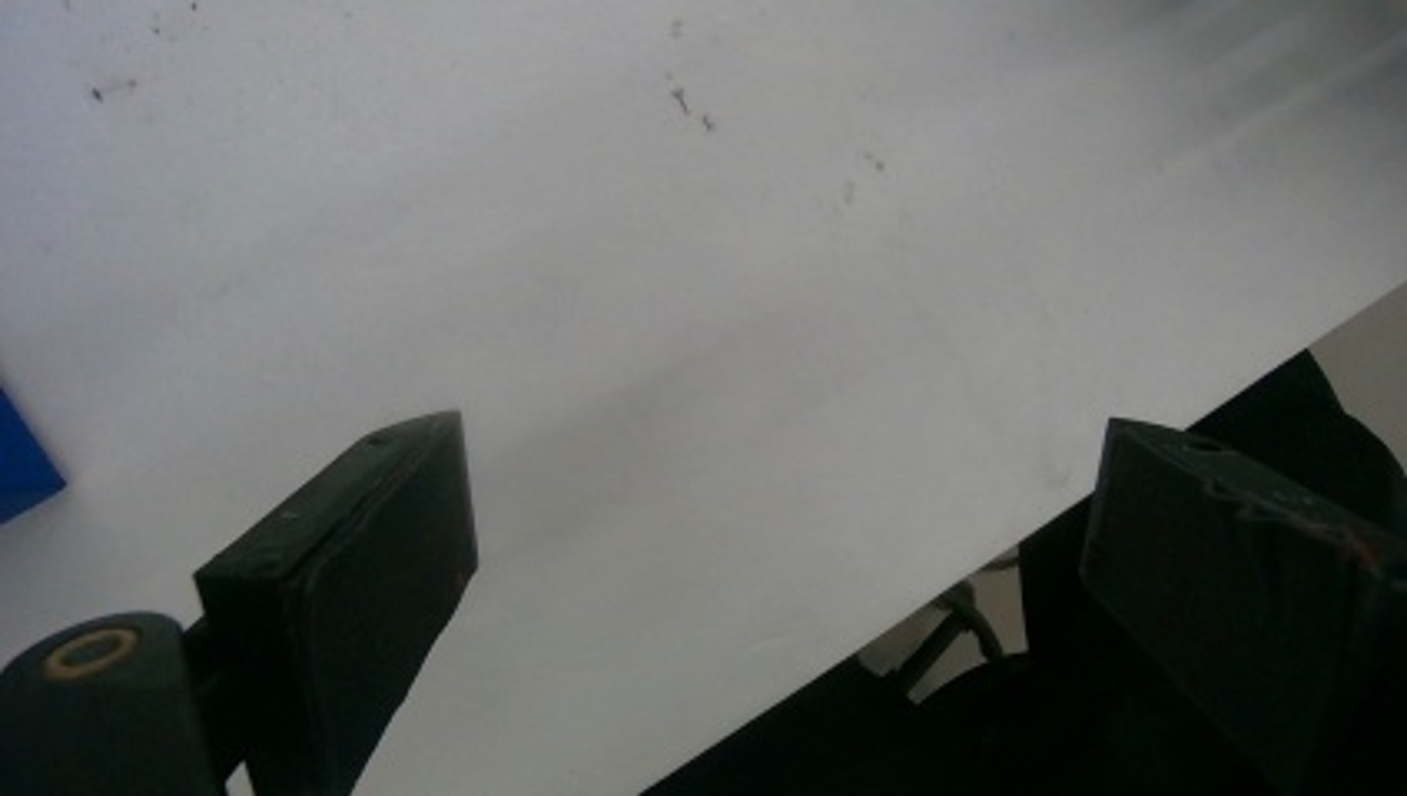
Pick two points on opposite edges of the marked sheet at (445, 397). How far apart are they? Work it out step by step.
Actual size ≈ 34.4 cm
Edges: (18, 397), (1229, 397)
Size in pixels = 1229 − 18 = 1211 px
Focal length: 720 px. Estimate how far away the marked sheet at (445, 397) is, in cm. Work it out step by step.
Depth = focal length × actual size / size in pixels = 720 × 34.4 / 1211 = 20.5 cm
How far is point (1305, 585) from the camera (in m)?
0.063
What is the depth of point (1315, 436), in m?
0.328
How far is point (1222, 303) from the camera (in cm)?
24.0
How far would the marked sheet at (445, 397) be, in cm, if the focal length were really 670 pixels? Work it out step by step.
Depth = focal length × actual size / size in pixels = 670 × 34.4 / 1211 = 19.0 cm
